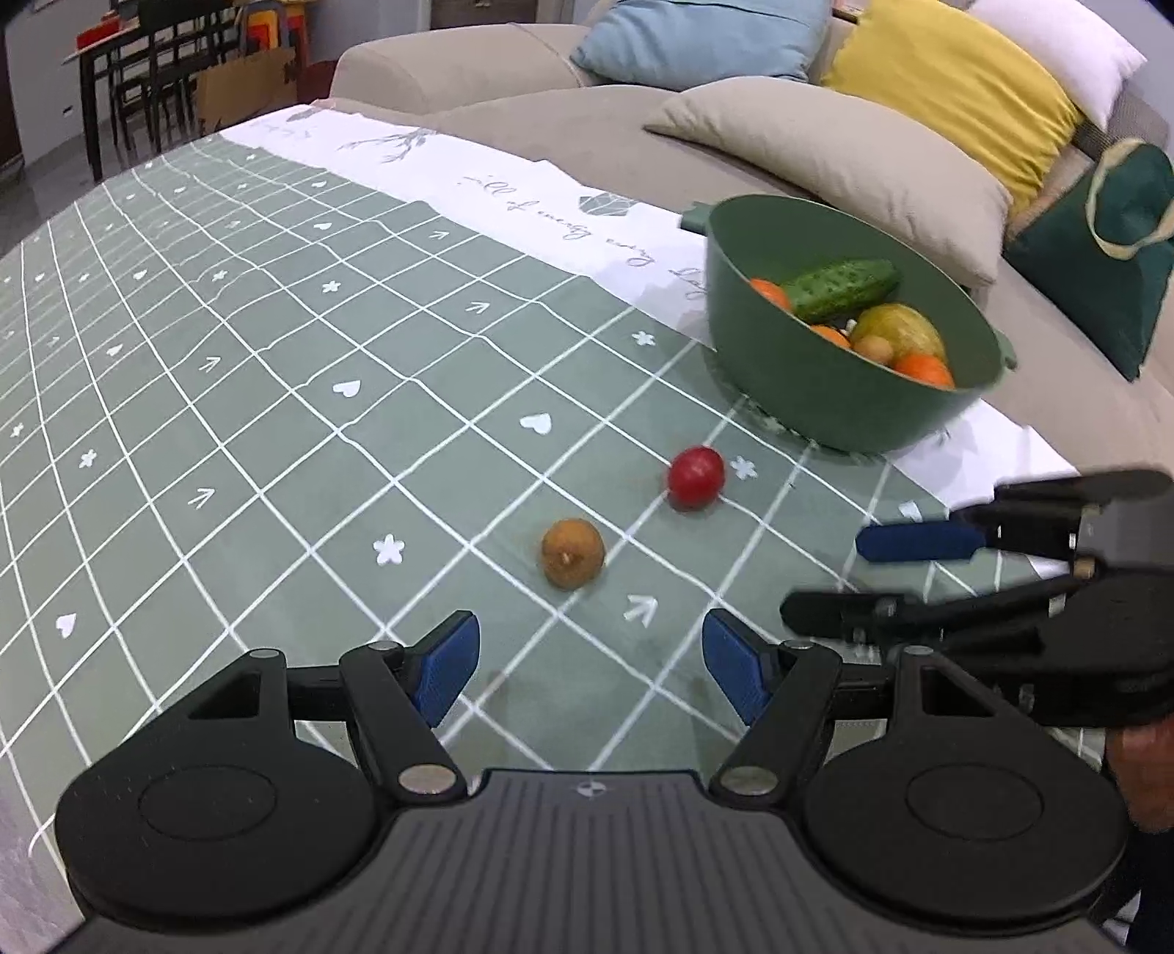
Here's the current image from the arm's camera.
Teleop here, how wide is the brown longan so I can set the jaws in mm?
Something like 26mm.
